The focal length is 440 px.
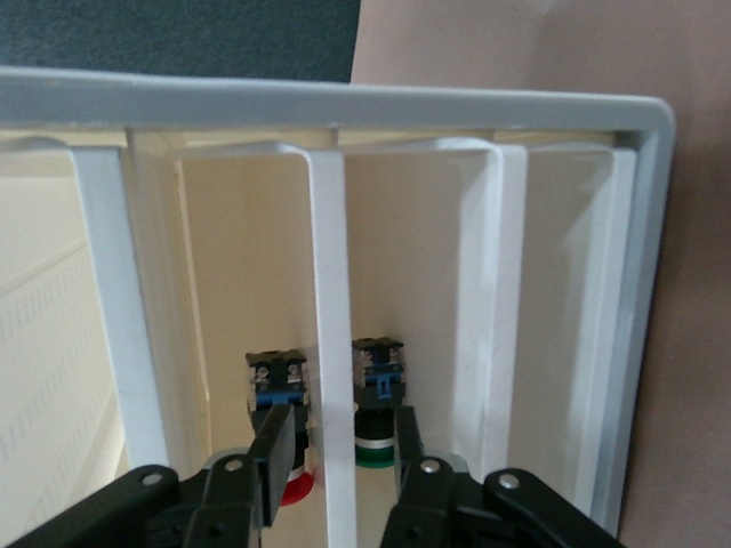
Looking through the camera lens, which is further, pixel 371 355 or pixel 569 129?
pixel 371 355

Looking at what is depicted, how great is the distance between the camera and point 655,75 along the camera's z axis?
0.20 metres

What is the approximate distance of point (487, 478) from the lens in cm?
11.2

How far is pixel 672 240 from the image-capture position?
0.660ft

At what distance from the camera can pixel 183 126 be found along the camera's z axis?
124 mm

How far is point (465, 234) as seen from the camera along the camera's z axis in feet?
0.61

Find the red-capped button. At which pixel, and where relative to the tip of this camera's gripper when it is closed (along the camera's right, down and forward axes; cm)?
[278,383], offset (-3.9, -0.6, 7.4)

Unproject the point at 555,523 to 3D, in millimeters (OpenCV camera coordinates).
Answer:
(41, 53, 96)

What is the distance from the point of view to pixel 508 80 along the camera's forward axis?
29.8 centimetres

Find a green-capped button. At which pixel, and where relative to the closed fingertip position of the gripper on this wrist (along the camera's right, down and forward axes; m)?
(377, 394), offset (0.016, 0.010, 0.113)

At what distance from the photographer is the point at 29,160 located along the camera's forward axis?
8.92 inches

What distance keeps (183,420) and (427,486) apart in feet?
0.33

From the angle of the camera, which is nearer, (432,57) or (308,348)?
(308,348)

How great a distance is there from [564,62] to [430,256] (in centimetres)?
14.3

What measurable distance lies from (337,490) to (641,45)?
244 millimetres

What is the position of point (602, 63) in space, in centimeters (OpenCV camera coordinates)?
(12.2, -11.3, 22.9)

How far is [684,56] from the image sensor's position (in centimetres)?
19.1

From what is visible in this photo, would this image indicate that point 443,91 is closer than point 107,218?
No

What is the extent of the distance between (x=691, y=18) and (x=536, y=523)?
0.21m
